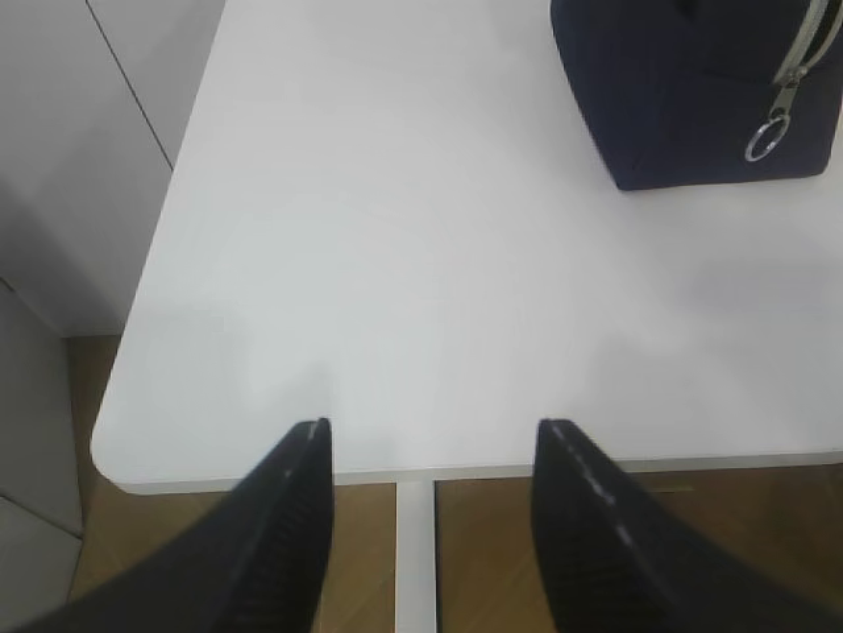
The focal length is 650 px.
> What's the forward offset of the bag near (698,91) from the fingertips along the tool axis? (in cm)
Only counting the approach direction, the bag near (698,91) is forward of the fingertip plane by 24.2 cm.
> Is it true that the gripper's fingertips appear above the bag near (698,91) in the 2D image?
No.
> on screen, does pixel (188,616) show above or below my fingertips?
In the camera image, pixel (188,616) is below the fingertips.
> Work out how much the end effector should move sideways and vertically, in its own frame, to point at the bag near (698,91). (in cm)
The sideways and vertical offset from the gripper's axis to the bag near (698,91) is 13.4 cm to the right and 5.3 cm up.
